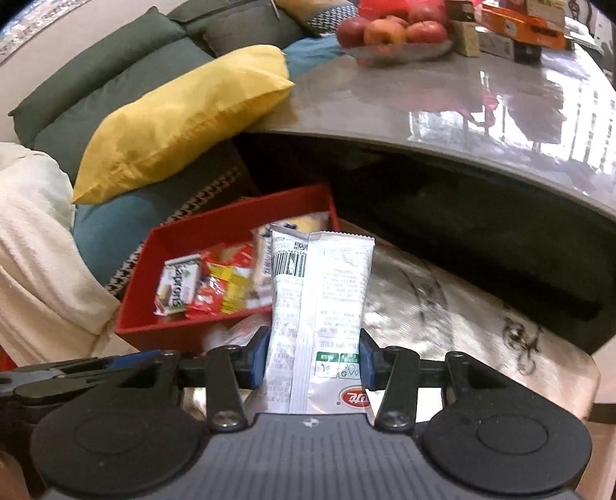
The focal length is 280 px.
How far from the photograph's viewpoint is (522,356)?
0.734ft

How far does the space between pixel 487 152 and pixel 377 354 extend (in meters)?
0.189

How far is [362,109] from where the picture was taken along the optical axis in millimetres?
291

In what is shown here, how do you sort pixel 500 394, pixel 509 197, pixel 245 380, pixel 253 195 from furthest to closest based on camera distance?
pixel 253 195
pixel 509 197
pixel 245 380
pixel 500 394

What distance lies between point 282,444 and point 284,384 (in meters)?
0.064

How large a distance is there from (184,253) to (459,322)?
40.7 cm

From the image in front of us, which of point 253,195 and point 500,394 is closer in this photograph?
point 500,394

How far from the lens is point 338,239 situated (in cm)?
15.0

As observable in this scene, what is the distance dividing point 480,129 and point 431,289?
0.187 metres

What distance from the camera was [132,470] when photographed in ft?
0.111

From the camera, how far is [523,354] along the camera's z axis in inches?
8.84

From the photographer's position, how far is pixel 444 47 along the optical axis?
0.338 metres

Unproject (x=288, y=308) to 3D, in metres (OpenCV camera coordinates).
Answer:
(-0.010, 0.019, 0.131)

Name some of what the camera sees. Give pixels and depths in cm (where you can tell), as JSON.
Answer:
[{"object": "long white snack packet", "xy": [319, 303], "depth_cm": 13.1}, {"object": "higher grey tabletop", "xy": [481, 103], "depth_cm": 24.0}, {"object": "cream cloth", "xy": [34, 262]}, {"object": "box", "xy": [166, 327], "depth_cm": 27.3}]

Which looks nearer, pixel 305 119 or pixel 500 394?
pixel 500 394

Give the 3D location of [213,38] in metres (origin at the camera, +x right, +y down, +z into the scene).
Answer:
(-0.424, -1.003, 0.901)

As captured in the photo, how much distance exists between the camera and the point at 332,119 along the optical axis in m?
0.291

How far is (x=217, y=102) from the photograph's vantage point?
0.302 m
